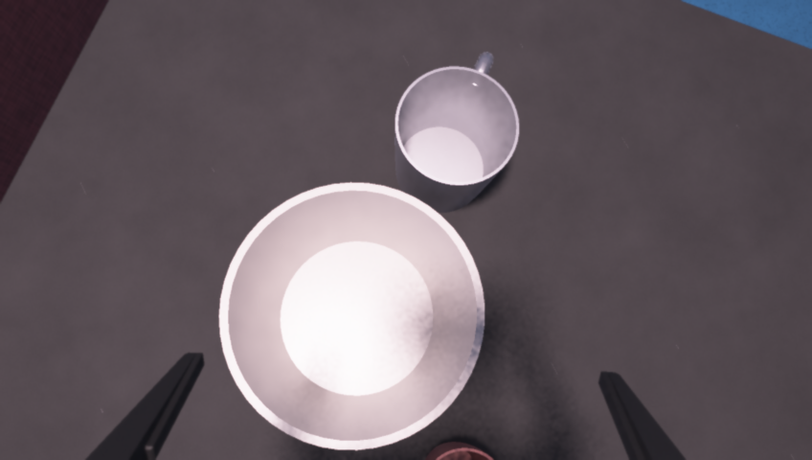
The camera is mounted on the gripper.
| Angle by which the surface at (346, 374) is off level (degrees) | 0° |
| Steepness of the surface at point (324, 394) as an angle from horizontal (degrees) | 74° |
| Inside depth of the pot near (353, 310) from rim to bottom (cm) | 7.7 cm |
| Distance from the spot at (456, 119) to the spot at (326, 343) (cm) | 17.9 cm |
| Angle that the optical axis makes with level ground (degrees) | 79° |
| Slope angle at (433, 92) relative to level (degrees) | 88° |
